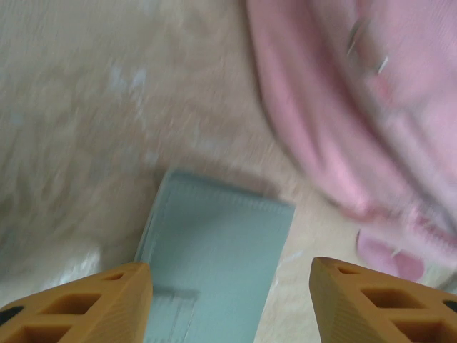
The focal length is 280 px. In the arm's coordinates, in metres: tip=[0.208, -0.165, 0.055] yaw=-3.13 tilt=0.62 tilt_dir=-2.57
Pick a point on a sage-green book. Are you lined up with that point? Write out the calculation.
Sage-green book: pixel (213, 239)
Where the gripper would land if lowered straight down: (205, 253)
Gap right in the image ≈ 0.003 m
Gap up in the image ≈ 0.005 m
Image right, in the arm's axes = (cos(yaw), sin(yaw)) = (cos(-3.13), sin(-3.13)) = (-1.000, -0.012)
Image up, in the arm's axes = (-sin(yaw), cos(yaw)) = (0.012, -1.000)
Move = gap right × image right + gap up × image up = 0.003 × (-1.000, -0.012) + 0.005 × (0.012, -1.000) = (-0.003, -0.005) m
Goal = tip + move = (0.208, -0.165) + (-0.003, -0.005) = (0.205, -0.170) m
Length of the move = √((-0.003)² + (-0.005)²) = 0.006 m
Lined up (within 0.02 m)? 0.006 < 0.02, so yes
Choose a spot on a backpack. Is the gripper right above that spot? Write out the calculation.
Backpack: pixel (358, 74)
Where the gripper would land if lowered straight down: (205, 253)
Gap right in the image ≈ 0.060 m
Gap up in the image ≈ 0.070 m
Image right, in the arm's axes = (cos(yaw), sin(yaw)) = (cos(-3.13), sin(-3.13)) = (-1.000, -0.012)
Image up, in the arm's axes = (-sin(yaw), cos(yaw)) = (0.012, -1.000)
Move = gap right × image right + gap up × image up = 0.060 × (-1.000, -0.012) + 0.070 × (0.012, -1.000) = (-0.059, -0.071) m
Goal = tip + move = (0.208, -0.165) + (-0.059, -0.071) = (0.149, -0.236) m
Length of the move = √((-0.059)² + (-0.071)²) = 0.092 m
Lined up (within 0.02 m)? 0.092 ≥ 0.02, so no
